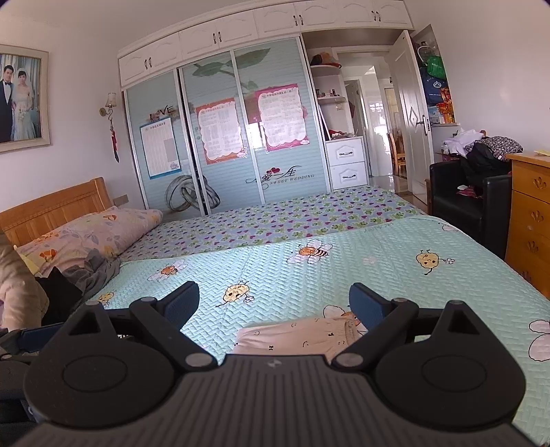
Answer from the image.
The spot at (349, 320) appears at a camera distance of 1.6 ft.
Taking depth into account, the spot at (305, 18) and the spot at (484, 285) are 9.1 ft apart.
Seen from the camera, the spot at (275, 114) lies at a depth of 7.9 ft.
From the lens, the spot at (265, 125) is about 8.1 ft away.
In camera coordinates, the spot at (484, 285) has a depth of 1.5 ft.
